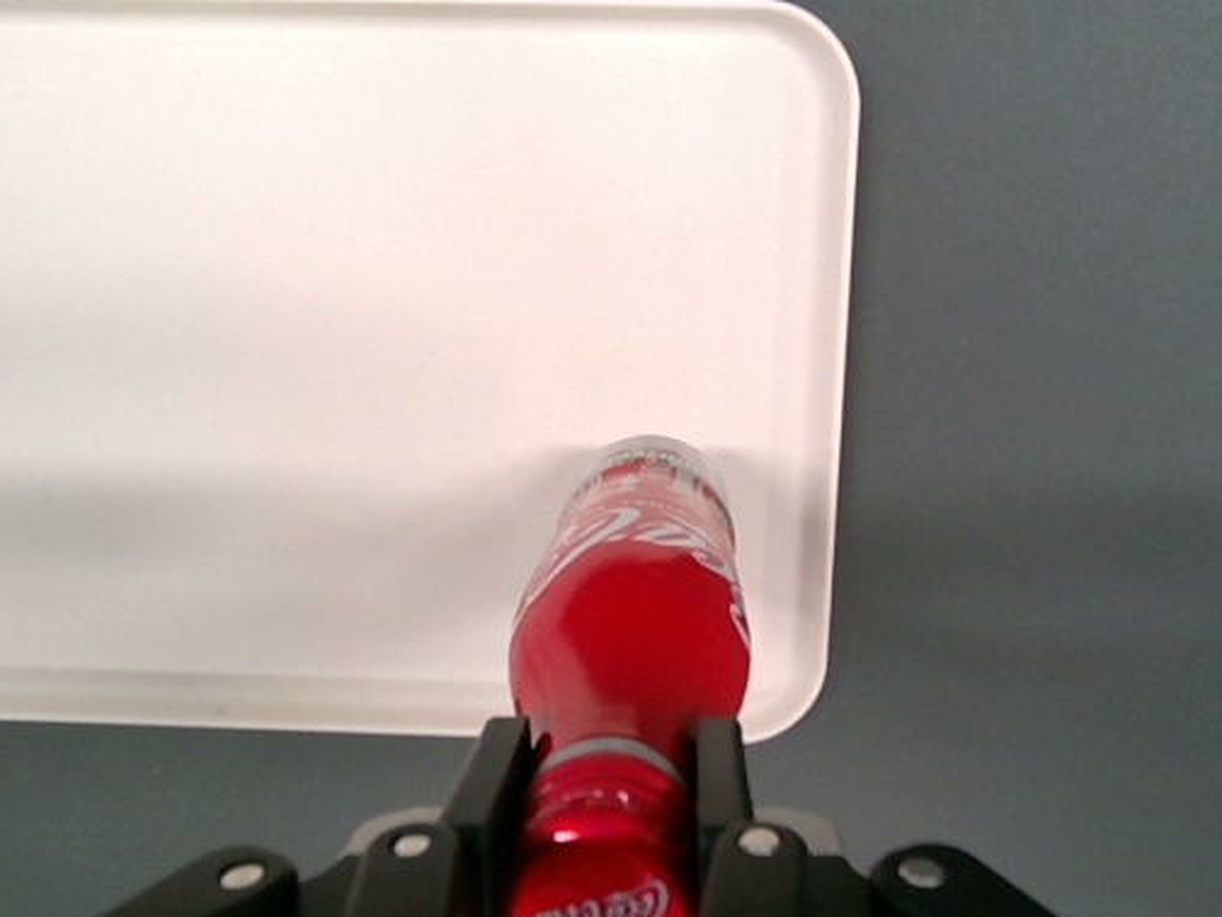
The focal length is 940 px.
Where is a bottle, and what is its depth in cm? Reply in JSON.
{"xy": [629, 653], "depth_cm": 16.8}
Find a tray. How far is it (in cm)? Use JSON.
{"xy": [272, 297], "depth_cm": 33.7}
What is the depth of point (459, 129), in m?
0.324
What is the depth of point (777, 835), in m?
0.109
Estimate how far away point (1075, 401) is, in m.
0.344
